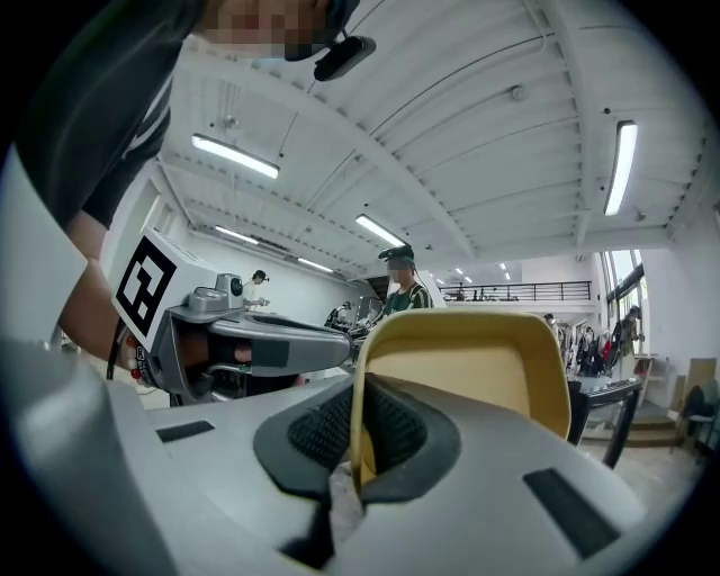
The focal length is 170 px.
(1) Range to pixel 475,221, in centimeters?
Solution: About 250.7cm.
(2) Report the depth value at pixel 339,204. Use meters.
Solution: About 2.763m from the camera.
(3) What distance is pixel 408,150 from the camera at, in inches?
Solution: I'd estimate 64.9in.
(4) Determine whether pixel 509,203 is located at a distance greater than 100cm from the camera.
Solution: yep
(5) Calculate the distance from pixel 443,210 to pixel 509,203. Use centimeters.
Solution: I'd say 103.5cm.
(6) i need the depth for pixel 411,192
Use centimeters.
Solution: It's about 227.7cm away.
